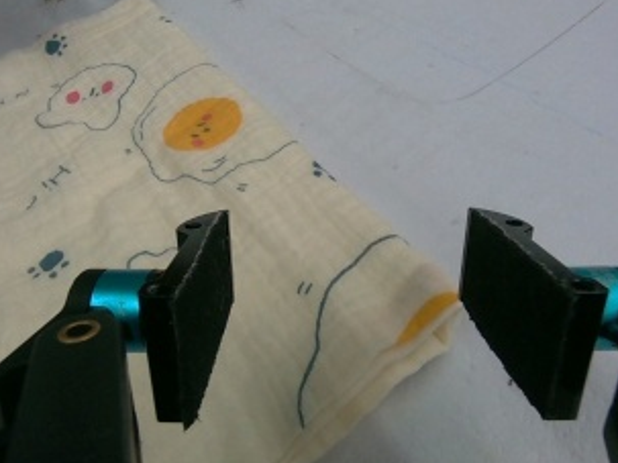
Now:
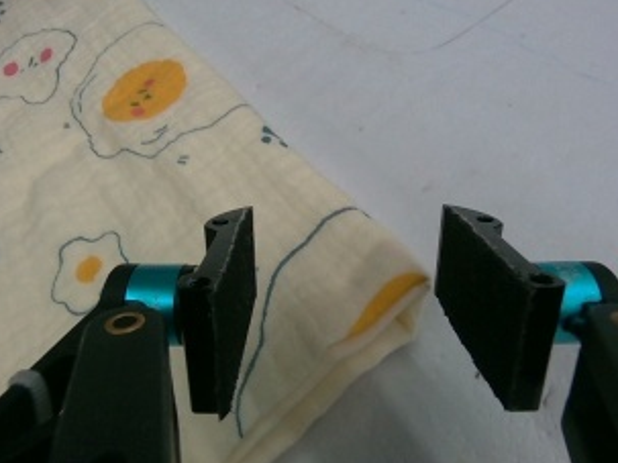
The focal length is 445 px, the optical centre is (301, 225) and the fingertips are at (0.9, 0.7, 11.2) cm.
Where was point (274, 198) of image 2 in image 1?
[325, 225]
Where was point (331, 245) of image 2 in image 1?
[376, 267]
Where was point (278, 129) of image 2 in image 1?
[324, 164]
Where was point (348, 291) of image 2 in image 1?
[393, 306]
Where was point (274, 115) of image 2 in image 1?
[318, 151]
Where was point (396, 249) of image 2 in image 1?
[435, 272]
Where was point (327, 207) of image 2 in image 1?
[373, 234]
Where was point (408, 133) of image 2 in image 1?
[438, 173]
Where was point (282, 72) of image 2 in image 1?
[324, 113]
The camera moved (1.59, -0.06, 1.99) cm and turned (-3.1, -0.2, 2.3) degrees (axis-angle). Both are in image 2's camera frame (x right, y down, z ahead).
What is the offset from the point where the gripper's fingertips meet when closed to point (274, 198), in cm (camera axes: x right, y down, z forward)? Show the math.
Match in image 1: (325, 225)
Lens distortion: small
Without the rotation = (325, 225) rotated by (3.1, 0.2, -2.3) degrees = (326, 200)
Shift in x = 326 - 274 = 52 px
Pixels from centre = 326 - 301 = 25 px
Depth = (focal length * move right - pixels from centre * move ahead) / shift = (445 * 1.59 - 25 * 1.99) / 52 = (707.55 - 49.75) / 52 = 657.8 / 52 = 12.6 cm
Right of the camera = (x - centre x) * depth / focal length = (274 - 301) * 12.6 / 445 = -0.8 cm
Down from the camera = (y - centre y) * depth / focal length = (198 - 225) * 12.6 / 445 = -0.8 cm
From the fingertips = (right, down, depth) - fingertips = (-0.8, -0.8, 12.6) - (0.9, 0.7, 11.2) = (-1.7, -1.5, 1.4) cm
Would closing now pinch that exact spot? no
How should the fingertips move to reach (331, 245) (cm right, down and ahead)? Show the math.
Match in image 1: (376, 267)
Lens distortion: small
Without the rotation = (376, 267) rotated by (3.1, 0.2, -2.3) degrees = (378, 240)
Shift in x = 378 - 331 = 47 px
Pixels from centre = 378 - 301 = 77 px
Depth = (focal length * move right - pixels from centre * move ahead) / shift = (445 * 1.59 - 77 * 1.99) / 47 = (707.55 - 153.23) / 47 = 554.32 / 47 = 11.8 cm
Right of the camera = (x - centre x) * depth / focal length = (331 - 301) * 11.8 / 445 = 0.8 cm
Down from the camera = (y - centre y) * depth / focal length = (245 - 225) * 11.8 / 445 = 0.5 cm
From the fingertips = (right, down, depth) - fingertips = (0.8, 0.5, 11.8) - (0.9, 0.7, 11.2) = (-0.1, -0.2, 0.6) cm
Would closing now pinch that exact spot? maybe
